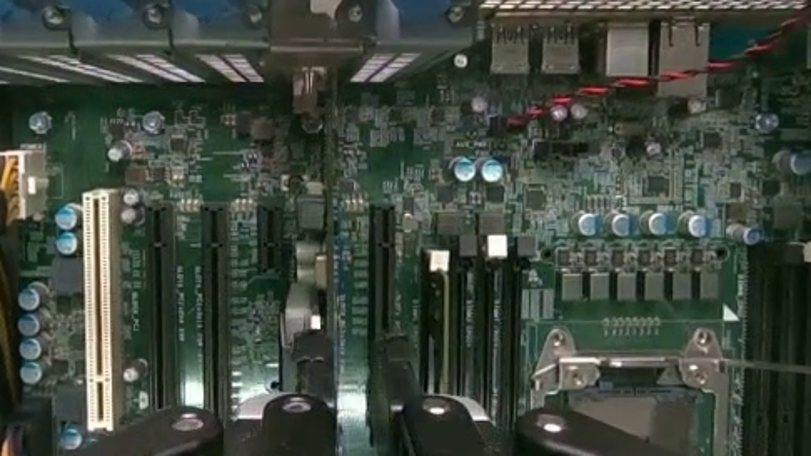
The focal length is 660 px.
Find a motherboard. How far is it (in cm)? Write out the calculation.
Position in the image: (559, 239)
Edge pixels: (20, 328), (760, 258)
Size in pixels = √((760 - 20)² + (328 - 258)²) = 743 px
Actual size ≈ 27.7 cm
Distance from the camera = focal length × actual size / size in pixels = 660 × 27.7 / 743 = 24.6 cm
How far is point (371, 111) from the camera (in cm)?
24.4
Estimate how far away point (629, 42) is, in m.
0.216
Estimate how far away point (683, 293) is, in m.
0.240
